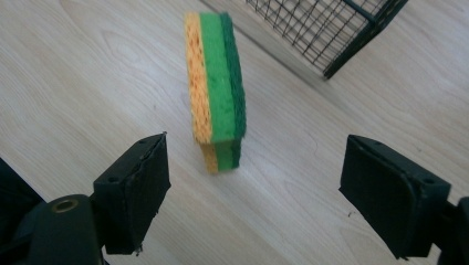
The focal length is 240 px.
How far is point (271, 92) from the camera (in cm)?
22.3
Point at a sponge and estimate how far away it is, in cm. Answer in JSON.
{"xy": [216, 87], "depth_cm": 11.1}
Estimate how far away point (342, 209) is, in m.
0.202
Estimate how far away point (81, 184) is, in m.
0.190
